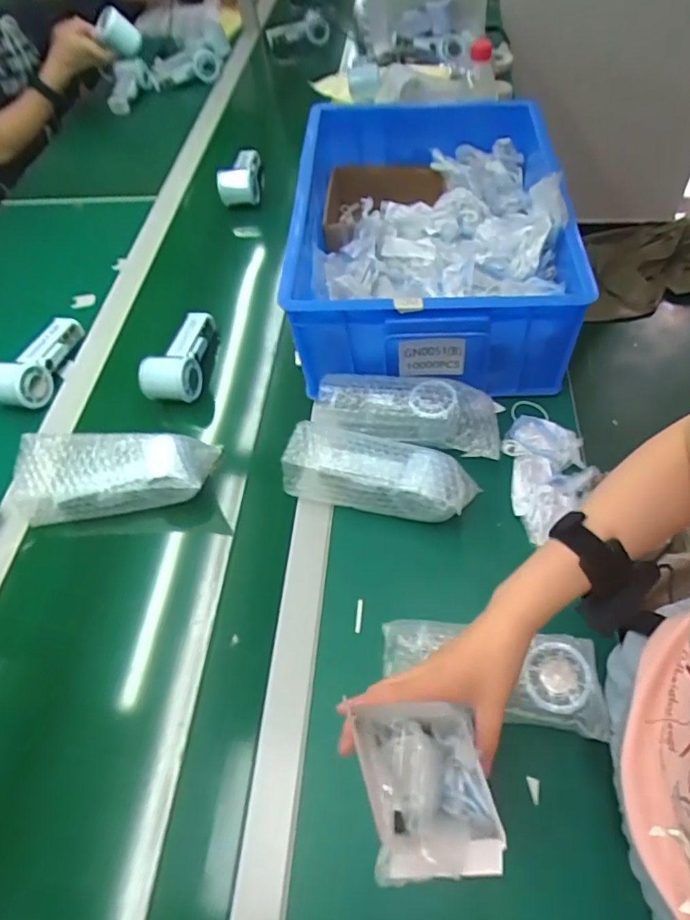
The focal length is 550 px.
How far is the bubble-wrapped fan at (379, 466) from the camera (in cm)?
61.1
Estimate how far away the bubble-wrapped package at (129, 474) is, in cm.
61.6
